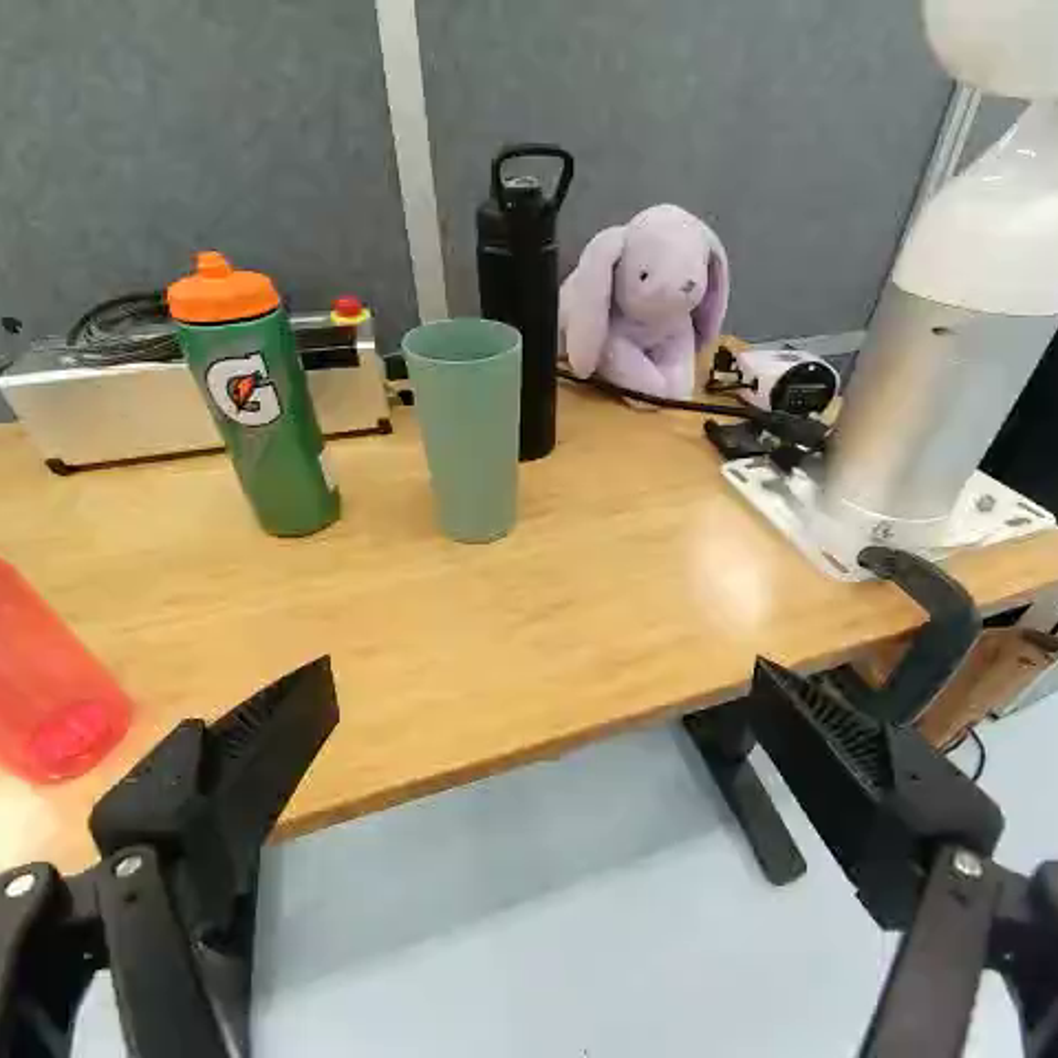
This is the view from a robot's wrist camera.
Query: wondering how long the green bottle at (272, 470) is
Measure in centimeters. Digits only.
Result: 21.8
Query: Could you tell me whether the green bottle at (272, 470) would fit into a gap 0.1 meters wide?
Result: Yes
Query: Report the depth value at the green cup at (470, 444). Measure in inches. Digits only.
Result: 15.5
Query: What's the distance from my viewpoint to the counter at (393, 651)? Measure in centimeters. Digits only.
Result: 37.5
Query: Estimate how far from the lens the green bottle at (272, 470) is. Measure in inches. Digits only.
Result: 16.6
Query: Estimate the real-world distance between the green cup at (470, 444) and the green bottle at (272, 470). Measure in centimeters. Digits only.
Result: 16.6
